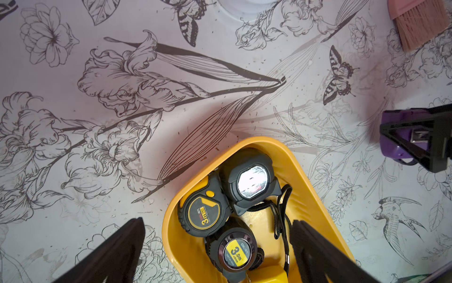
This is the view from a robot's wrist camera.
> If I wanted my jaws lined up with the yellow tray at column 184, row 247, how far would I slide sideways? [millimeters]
40 mm left
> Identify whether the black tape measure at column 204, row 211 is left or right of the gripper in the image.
left
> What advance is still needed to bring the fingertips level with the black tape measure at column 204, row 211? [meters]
0.069 m
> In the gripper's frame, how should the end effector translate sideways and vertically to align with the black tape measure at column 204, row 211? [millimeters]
18 mm left, 69 mm down
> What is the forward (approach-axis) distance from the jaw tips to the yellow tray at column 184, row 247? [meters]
0.047 m
